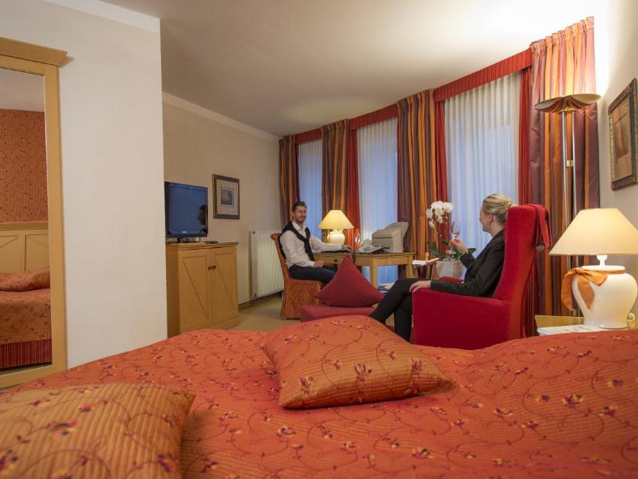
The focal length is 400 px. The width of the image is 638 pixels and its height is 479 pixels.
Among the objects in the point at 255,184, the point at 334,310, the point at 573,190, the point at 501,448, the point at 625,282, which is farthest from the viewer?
the point at 255,184

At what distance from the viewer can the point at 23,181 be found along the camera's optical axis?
8.17ft

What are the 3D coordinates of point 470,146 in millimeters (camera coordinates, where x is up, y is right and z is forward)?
(1037, 1690, 4563)

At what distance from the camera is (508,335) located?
2227 mm

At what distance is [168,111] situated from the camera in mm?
4581

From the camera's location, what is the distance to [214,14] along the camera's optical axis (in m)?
3.03

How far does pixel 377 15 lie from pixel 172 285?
2954 millimetres

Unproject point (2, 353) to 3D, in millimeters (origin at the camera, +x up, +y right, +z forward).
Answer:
(-721, -2000, 2413)

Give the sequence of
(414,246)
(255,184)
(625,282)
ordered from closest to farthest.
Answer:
(625,282) → (414,246) → (255,184)

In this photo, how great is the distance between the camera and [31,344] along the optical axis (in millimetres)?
2490

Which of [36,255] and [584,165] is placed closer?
[36,255]

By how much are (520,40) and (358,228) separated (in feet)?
9.59

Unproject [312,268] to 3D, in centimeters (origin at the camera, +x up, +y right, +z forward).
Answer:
(-34, -9, 456)

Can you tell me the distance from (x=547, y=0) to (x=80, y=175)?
3579mm

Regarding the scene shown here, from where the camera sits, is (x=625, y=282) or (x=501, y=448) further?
(x=625, y=282)

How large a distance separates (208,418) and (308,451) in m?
0.28

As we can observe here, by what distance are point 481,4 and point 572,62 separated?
0.98 metres

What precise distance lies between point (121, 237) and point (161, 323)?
0.75 m

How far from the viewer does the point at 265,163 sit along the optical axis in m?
6.41

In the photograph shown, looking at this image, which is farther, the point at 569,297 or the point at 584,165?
the point at 584,165

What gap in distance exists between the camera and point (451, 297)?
93.1 inches

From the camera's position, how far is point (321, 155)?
6302 mm

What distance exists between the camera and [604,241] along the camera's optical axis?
1909 millimetres
